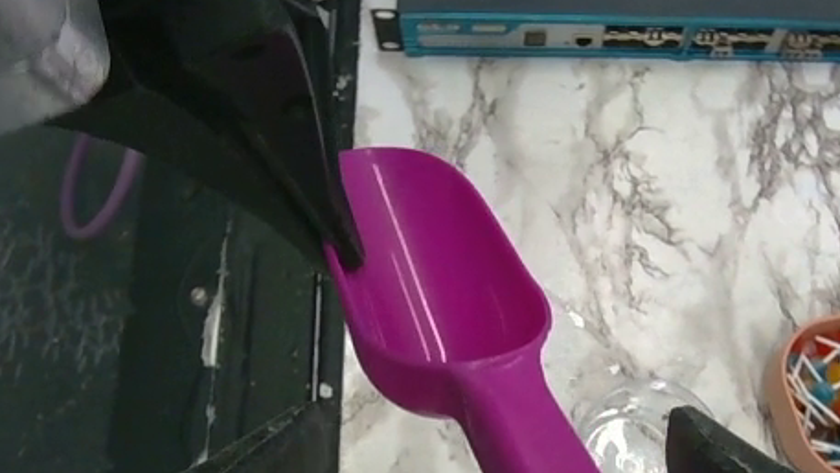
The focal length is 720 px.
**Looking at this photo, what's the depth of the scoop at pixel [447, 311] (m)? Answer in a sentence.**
From the lens, the scoop at pixel [447, 311] is about 0.25 metres away.

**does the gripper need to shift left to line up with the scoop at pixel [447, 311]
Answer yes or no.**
Yes

